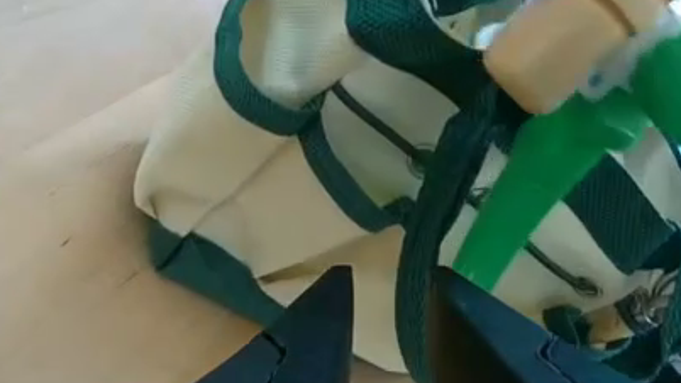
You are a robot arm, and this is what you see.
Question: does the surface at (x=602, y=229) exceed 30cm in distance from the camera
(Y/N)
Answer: N

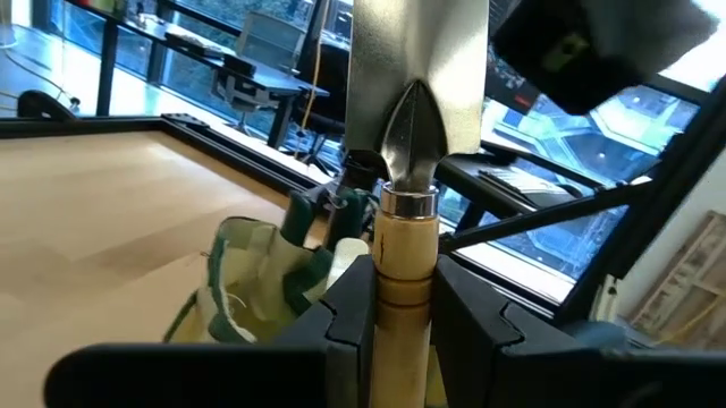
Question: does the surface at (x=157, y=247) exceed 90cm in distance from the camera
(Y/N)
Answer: N

